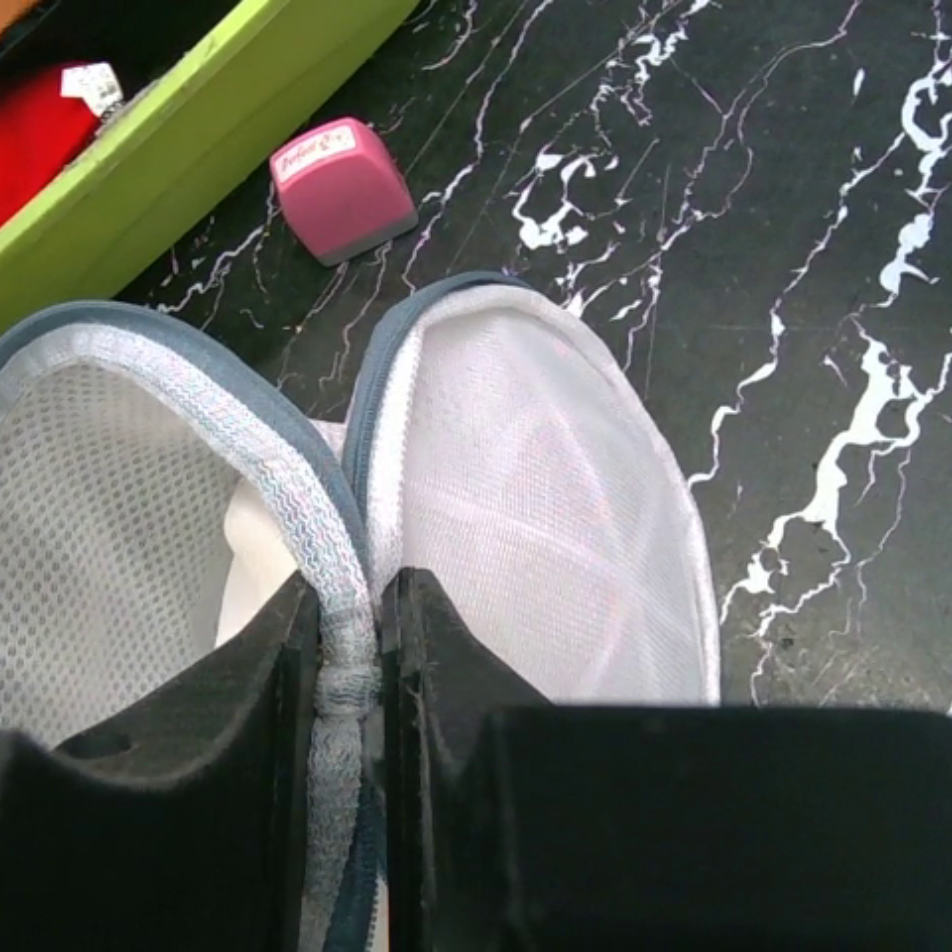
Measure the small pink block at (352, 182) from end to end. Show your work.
Real size ≈ 4.3 cm
Edges: (284, 217), (393, 162)
Size in pixels = √((393 - 284)² + (217 - 162)²) = 122 px
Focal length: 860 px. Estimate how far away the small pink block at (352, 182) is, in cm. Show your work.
Distance from the camera = focal length × real size / size in pixels = 860 × 4.3 / 122 = 30.3 cm
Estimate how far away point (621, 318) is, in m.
0.299
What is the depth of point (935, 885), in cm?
3.0
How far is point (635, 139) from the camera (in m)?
0.314
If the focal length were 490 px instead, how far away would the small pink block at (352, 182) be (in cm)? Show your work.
Distance from the camera = focal length × real size / size in pixels = 490 × 4.3 / 122 = 17.3 cm
